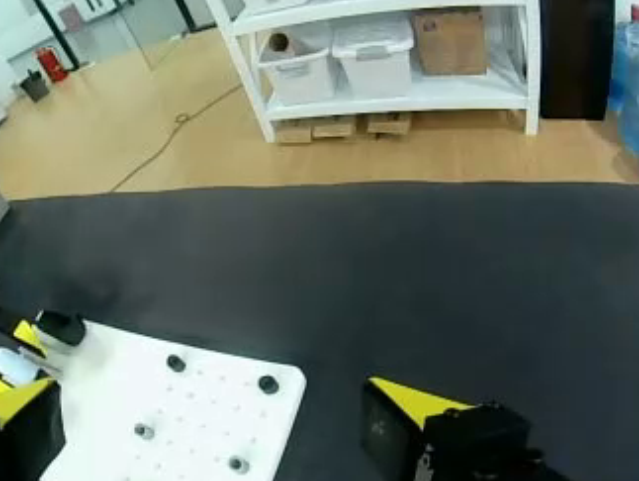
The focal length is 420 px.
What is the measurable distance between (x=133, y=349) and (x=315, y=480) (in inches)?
7.52

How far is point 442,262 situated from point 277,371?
153 mm

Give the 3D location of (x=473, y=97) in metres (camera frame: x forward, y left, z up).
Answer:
(1.467, -0.612, 0.531)

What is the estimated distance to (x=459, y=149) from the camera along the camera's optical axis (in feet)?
5.03

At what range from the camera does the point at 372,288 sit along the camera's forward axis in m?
0.33

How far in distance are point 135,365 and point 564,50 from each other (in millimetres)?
1674

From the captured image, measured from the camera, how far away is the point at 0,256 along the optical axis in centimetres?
47.2

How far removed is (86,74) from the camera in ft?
10.94

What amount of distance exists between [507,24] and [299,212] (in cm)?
173.0

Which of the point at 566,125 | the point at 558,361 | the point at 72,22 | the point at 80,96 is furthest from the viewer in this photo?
the point at 72,22

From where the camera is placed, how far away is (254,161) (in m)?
1.77

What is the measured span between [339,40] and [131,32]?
93.66 inches

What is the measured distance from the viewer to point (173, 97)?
7.921ft

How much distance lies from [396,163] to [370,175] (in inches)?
4.46

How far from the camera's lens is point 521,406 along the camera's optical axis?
0.24 metres

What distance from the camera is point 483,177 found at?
4.643ft

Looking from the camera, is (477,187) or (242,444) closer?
(242,444)

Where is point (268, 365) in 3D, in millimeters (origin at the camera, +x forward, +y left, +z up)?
(294, 35, -91)

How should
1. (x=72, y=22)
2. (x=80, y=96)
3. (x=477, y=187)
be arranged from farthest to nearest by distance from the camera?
(x=72, y=22), (x=80, y=96), (x=477, y=187)

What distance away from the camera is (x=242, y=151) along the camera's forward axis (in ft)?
6.03

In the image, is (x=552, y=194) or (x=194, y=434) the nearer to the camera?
(x=194, y=434)

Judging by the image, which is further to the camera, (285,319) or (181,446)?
(285,319)

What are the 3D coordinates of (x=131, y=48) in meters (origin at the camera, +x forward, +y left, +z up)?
(3.397, 1.706, 1.859)
